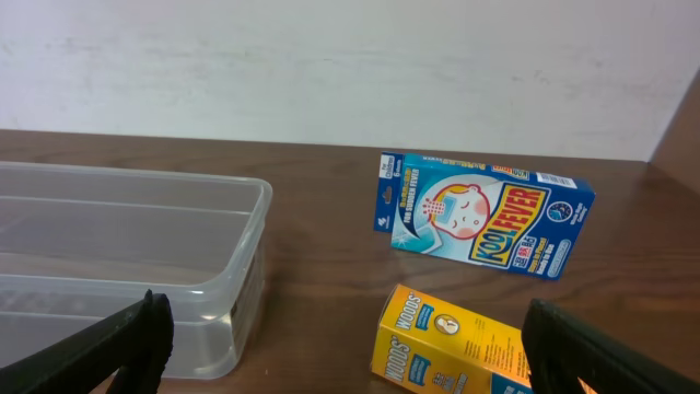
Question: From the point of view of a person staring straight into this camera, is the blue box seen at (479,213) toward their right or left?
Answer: left

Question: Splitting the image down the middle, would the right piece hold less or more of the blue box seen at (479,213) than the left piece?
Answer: more

